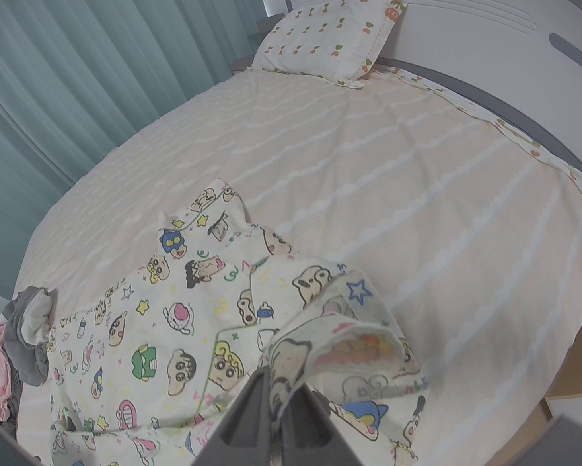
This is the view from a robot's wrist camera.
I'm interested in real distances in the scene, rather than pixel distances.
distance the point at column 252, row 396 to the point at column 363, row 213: 25 cm
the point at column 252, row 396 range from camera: 6 cm
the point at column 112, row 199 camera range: 48 cm
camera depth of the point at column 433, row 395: 13 cm
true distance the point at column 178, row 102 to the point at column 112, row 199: 100 cm
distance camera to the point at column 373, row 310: 19 cm
